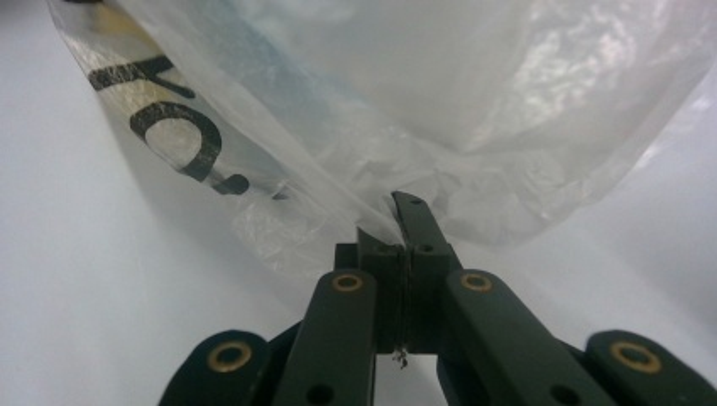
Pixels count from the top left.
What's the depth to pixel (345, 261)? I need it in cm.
about 9 centimetres
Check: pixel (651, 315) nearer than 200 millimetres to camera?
yes
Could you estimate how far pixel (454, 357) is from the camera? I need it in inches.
about 3 inches
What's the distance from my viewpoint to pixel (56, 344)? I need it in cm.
about 13 centimetres
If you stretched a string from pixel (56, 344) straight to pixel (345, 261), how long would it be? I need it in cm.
about 12 centimetres
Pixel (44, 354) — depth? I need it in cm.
about 13 centimetres
